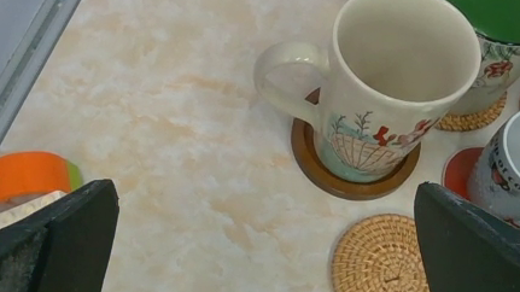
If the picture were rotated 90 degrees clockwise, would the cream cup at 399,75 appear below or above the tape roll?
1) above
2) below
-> 2
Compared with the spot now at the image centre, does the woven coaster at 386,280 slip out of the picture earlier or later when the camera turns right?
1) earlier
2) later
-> 2
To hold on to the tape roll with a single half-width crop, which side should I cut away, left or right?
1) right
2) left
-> 1
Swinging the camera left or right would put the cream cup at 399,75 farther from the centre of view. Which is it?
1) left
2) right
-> 1
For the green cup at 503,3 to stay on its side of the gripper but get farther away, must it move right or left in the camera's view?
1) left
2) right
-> 2
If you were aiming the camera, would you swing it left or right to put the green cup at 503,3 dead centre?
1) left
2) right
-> 2
